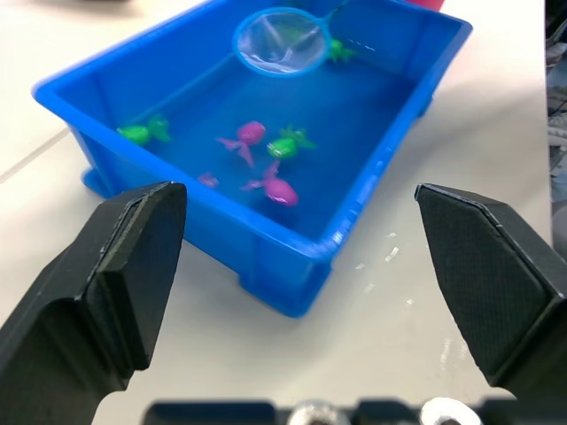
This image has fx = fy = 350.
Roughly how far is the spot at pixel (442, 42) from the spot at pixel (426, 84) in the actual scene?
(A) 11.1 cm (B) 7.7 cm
A

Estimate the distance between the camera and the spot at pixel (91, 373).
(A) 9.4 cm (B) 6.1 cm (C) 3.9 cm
B

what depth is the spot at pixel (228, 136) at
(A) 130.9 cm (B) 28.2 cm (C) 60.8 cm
B

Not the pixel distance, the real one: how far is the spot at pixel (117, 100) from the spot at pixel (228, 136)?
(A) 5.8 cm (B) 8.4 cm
B

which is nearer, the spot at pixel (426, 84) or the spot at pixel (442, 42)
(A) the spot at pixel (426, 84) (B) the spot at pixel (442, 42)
A

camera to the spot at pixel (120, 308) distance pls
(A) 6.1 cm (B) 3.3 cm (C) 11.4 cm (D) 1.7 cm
A

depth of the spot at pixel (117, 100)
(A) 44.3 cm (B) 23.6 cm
B

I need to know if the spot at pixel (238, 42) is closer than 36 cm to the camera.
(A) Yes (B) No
A

